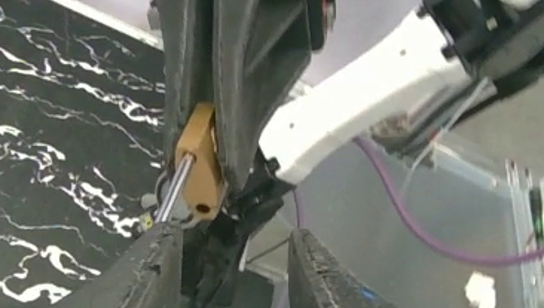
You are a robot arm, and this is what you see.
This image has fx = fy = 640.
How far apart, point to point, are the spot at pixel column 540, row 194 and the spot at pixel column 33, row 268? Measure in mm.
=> 807 mm
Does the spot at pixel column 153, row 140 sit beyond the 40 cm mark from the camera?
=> yes
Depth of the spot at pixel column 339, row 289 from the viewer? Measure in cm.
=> 10.1 cm
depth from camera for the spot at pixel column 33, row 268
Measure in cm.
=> 60.0 cm
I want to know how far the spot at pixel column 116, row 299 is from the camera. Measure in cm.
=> 9.5 cm
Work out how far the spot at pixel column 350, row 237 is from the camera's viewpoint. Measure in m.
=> 0.817 m
